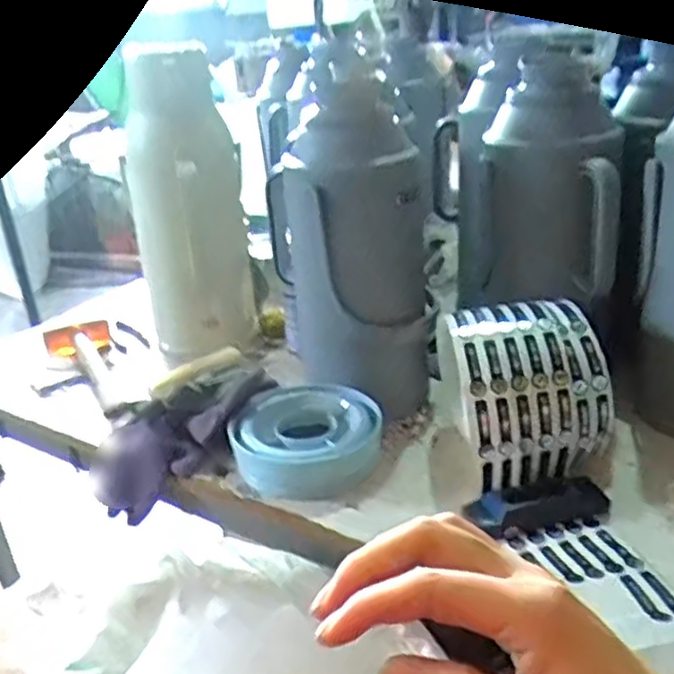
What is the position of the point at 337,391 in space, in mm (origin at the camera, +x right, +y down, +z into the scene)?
(0, 60, 780)

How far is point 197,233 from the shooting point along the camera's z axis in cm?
93.8

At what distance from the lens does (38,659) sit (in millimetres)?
976

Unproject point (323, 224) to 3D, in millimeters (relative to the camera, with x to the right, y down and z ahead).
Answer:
(-14, -116, 736)

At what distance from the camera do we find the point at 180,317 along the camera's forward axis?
39.65 inches

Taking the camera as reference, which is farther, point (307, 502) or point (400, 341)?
point (400, 341)

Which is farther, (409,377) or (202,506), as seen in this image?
(409,377)

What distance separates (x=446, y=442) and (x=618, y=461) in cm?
17.5

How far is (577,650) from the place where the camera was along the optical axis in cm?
25.4

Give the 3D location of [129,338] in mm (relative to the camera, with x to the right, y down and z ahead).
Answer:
(-317, 2, 1080)

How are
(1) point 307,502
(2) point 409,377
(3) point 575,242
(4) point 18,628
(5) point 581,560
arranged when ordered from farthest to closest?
(4) point 18,628
(2) point 409,377
(3) point 575,242
(1) point 307,502
(5) point 581,560

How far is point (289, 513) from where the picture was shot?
2.235 feet

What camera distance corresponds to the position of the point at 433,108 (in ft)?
4.016

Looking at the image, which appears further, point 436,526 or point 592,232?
point 592,232

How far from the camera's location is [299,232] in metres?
0.781

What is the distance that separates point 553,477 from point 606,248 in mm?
254

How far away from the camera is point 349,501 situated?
681mm

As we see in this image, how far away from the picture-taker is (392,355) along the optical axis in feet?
2.696

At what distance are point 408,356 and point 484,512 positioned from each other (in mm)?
244

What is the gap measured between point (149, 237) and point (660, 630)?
0.755 meters

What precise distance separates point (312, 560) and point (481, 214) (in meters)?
0.446

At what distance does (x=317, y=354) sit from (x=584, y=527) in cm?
35.2

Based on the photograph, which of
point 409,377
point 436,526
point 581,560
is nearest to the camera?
point 436,526
